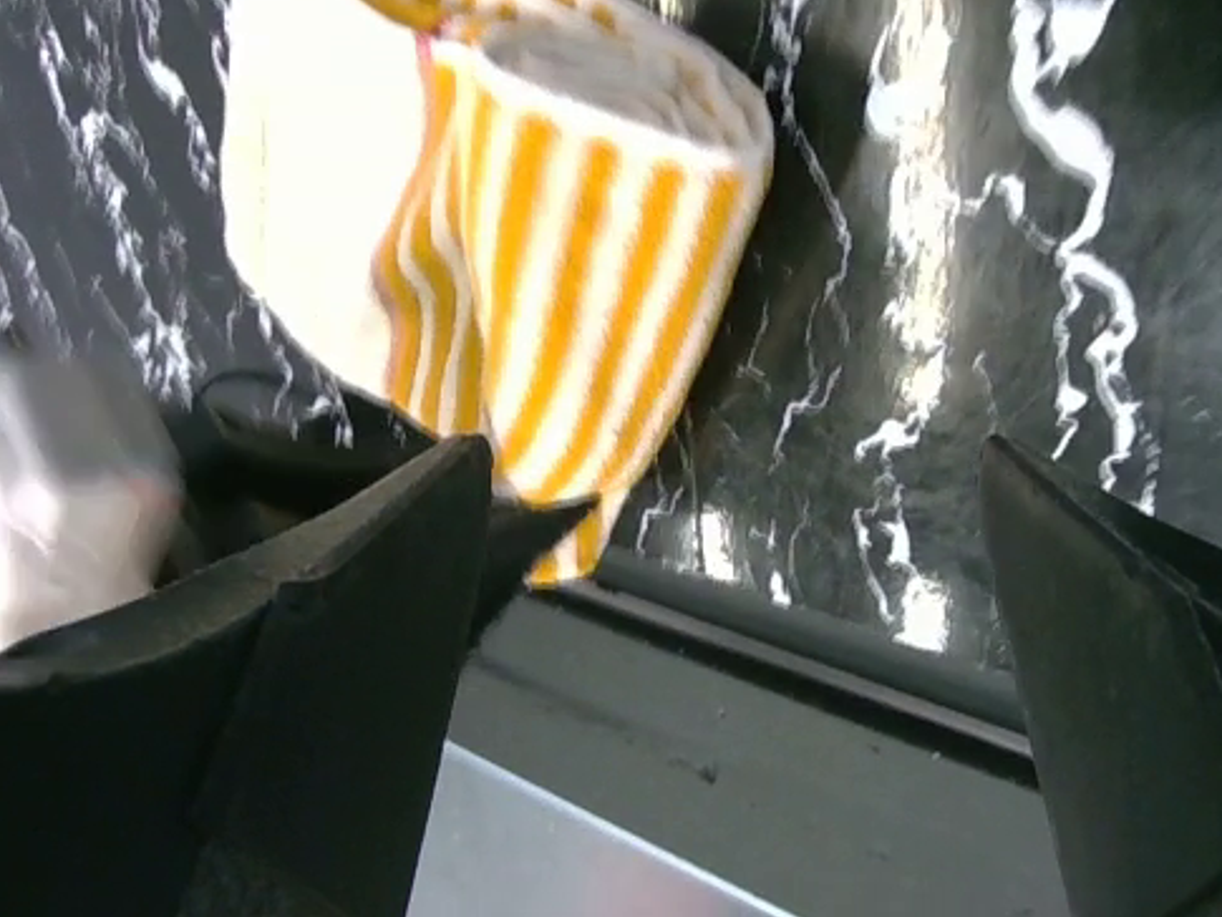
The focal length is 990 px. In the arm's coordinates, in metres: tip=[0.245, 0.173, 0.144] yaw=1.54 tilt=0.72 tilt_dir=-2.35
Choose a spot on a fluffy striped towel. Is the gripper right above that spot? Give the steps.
Fluffy striped towel: pixel (495, 180)
Spot straight below the gripper: (1026, 225)
Offset right in the picture ≈ -0.116 m
Offset up in the picture ≈ 0.012 m
Picture right, in the arm's axes = (cos(yaw), sin(yaw)) = (cos(1.54), sin(1.54)) = (0.031, 1.000)
Picture up, in the arm's axes = (-sin(yaw), cos(yaw)) = (-1.000, 0.031)
Move = offset right × picture right + offset up × picture up = -0.116 × (0.031, 1.000) + 0.012 × (-1.000, 0.031) = (-0.016, -0.116) m
Goal = tip + move = (0.245, 0.173) + (-0.016, -0.116) = (0.229, 0.057) m
Length of the move = √((-0.016)² + (-0.116)²) = 0.117 m
Lined up (within 0.02 m)? 0.117 ≥ 0.02, so no
